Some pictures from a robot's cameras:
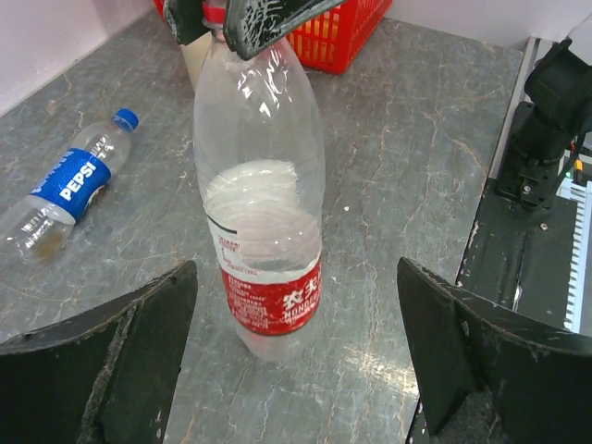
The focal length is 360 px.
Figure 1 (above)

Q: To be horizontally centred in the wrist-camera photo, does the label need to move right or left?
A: Right
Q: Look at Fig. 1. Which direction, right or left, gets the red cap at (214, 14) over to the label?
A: Left
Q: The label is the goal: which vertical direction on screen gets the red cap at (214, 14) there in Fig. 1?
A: Down
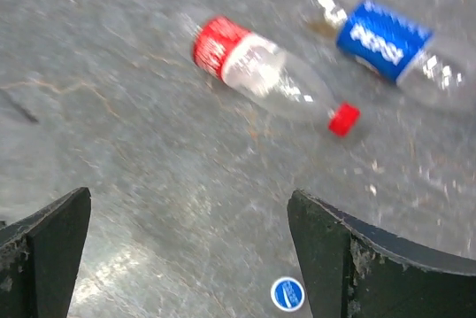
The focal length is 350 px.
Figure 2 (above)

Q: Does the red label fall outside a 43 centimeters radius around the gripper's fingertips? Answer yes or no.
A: No
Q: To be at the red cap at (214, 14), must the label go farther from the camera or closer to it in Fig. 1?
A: Closer
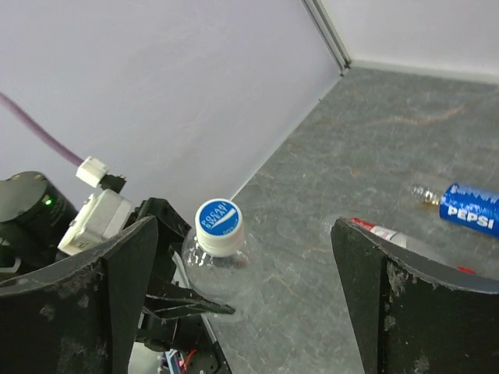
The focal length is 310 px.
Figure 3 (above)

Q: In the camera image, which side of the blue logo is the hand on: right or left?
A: Right
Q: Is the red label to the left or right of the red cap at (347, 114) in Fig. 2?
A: Left
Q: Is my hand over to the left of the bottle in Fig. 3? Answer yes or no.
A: No
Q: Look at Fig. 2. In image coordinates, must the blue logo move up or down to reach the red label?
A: Up
